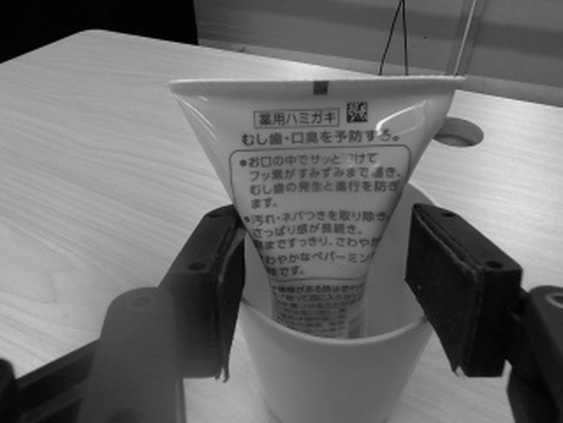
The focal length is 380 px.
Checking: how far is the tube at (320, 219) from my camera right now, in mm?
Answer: ~84 millimeters.
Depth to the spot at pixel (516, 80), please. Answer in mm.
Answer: ~1281 millimeters.
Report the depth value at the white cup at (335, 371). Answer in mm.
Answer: ~89 millimeters.
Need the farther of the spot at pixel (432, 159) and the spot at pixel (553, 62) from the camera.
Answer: The spot at pixel (553, 62).
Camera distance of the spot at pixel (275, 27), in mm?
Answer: ~1492 millimeters.
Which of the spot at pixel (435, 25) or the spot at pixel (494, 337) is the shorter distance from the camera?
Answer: The spot at pixel (494, 337).
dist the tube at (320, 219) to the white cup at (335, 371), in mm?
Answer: ~36 millimeters.
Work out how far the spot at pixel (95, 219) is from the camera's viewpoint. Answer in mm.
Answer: ~276 millimeters.
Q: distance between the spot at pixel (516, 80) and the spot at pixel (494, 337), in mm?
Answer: ~1513 millimeters.
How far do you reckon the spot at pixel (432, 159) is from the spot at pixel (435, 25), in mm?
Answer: ~1179 millimeters.
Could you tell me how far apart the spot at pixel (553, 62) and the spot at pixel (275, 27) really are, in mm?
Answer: ~980 millimeters.
